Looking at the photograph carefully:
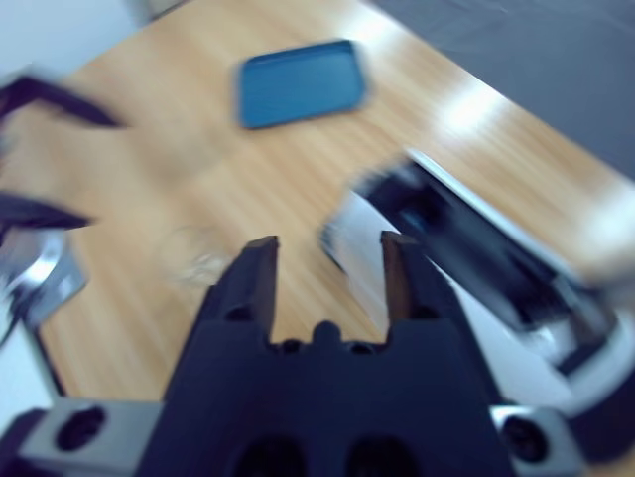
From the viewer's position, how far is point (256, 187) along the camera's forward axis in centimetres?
48.0

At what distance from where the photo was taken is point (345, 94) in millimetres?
523

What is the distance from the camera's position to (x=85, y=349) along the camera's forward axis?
0.417m

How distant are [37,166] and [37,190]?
0.056m

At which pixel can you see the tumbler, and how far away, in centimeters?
(193, 254), 45.0 centimeters

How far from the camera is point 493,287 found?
181 mm

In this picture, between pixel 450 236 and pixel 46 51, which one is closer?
pixel 450 236

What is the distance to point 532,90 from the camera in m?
1.405

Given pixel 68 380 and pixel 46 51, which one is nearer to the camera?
pixel 68 380

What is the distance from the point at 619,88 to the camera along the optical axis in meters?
1.372

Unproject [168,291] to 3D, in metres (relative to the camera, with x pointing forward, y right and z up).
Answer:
(0.434, -0.233, -0.058)

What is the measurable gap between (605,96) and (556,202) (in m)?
1.535

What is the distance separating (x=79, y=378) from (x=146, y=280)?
0.156 m

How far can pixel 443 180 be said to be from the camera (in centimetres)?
21.0

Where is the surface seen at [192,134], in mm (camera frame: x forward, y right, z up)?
(528, -239, 211)

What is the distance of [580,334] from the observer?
0.164 metres

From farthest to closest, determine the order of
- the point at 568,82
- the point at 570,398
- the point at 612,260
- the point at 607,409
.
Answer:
the point at 568,82 → the point at 612,260 → the point at 607,409 → the point at 570,398

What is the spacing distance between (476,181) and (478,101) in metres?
0.156
